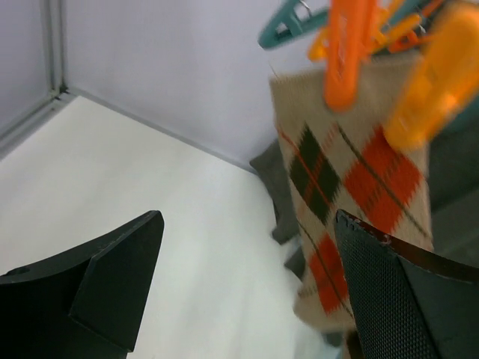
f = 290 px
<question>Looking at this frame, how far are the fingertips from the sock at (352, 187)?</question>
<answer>2.4 inches</answer>
